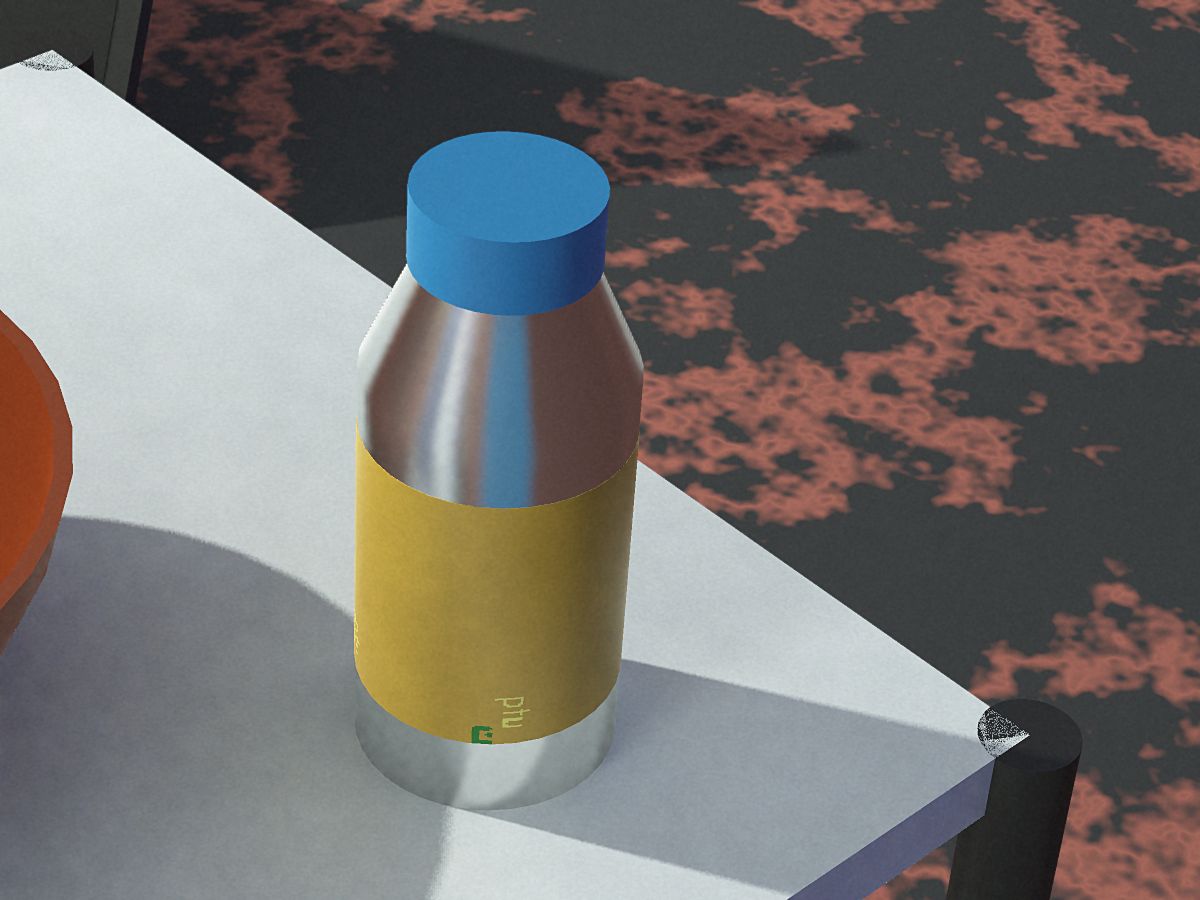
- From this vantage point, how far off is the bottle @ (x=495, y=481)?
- Somewhere near 45.5 cm.
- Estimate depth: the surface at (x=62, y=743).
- Around 50.4 cm.
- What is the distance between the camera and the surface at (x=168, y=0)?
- Estimated at 117.5 cm.
